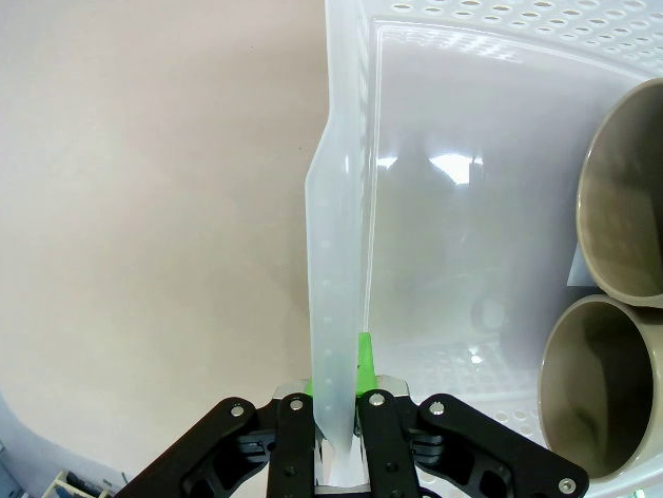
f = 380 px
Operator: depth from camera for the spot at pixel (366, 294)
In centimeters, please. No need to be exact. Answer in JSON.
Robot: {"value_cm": 19}
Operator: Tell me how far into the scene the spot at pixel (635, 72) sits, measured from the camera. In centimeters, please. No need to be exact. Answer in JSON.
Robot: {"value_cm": 14}
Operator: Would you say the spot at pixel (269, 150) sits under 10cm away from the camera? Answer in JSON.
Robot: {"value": false}
